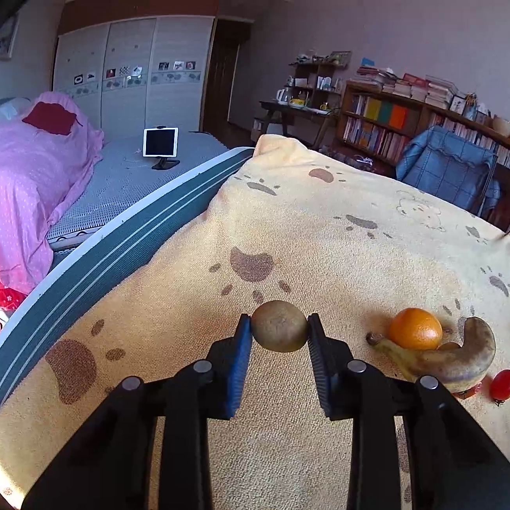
Query: Were the yellow towel seen at (354, 246) exchanged with an item placed at the very middle of the picture, in which direction, left or right, would the item be carried?
Result: right
Query: Reading the image from its right edge, does the kiwi seen at (278, 325) come later than the orange seen at (415, 328)?
Result: yes
Query: For someone standing across from the camera and looking straight back at it, is the kiwi seen at (278, 325) to the left or right of the orange seen at (415, 328)?
Result: right
